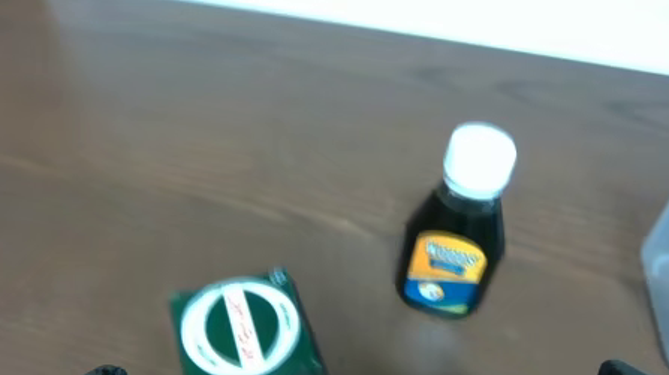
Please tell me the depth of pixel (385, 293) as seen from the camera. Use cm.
About 29.1 cm.
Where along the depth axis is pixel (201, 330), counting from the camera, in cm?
About 23.5 cm.
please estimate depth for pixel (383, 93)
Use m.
About 0.480 m.
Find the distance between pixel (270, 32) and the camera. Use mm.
About 577 mm.
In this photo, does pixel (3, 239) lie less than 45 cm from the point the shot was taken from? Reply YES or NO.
YES.
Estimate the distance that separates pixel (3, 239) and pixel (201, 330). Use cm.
About 16.6 cm.
